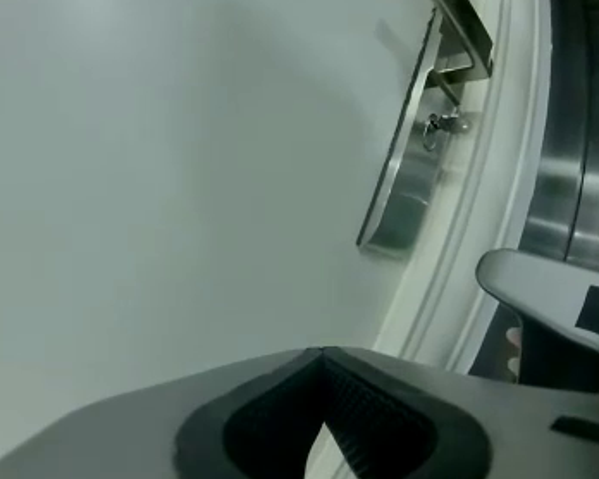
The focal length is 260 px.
The key near (443, 126) is at a depth of 221 mm.
The estimated depth of the spot at (143, 298) from the camera is 153 mm.
The key near (443, 126) and the spot at (494, 247) sit about 168 mm from each other.
The spot at (506, 271) lies at roughly 99 mm from the camera.
The range from the camera to the spot at (494, 247) is 272 mm.
Of the spot at (257, 305) and the spot at (384, 342), the one farther from the camera is the spot at (384, 342).
